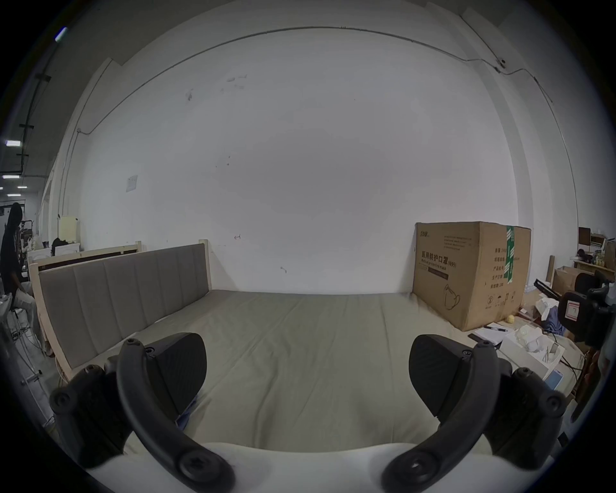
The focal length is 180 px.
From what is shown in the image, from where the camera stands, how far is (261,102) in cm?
111.5

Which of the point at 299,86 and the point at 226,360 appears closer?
the point at 226,360

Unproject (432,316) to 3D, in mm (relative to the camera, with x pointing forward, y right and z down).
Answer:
(762, 648, 359)

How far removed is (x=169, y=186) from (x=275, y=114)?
106.8 centimetres

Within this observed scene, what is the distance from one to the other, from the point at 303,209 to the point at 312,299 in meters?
0.579

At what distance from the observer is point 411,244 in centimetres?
114.1

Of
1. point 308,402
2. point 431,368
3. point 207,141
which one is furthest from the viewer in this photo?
point 207,141

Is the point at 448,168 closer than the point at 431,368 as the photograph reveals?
No

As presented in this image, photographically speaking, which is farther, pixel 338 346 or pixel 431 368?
pixel 338 346

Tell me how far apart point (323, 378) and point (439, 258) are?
0.856 metres

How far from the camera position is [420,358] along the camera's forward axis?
67 millimetres

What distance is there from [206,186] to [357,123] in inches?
47.76

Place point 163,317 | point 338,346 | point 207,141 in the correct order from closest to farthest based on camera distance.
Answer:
point 338,346
point 163,317
point 207,141

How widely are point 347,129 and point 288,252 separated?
0.960 metres

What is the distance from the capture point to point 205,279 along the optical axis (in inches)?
46.25

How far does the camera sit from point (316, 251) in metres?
1.194

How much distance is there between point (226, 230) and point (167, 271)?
1.724 ft

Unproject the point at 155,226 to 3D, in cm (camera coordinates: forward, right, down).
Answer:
(126.3, -138.2, -18.8)

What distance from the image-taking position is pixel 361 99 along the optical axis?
1.055 meters

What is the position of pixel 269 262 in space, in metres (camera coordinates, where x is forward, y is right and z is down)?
(1.223, -0.267, 0.103)

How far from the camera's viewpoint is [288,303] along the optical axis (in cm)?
104.3

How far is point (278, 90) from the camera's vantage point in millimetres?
1096

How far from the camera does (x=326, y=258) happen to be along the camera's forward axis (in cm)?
119.4
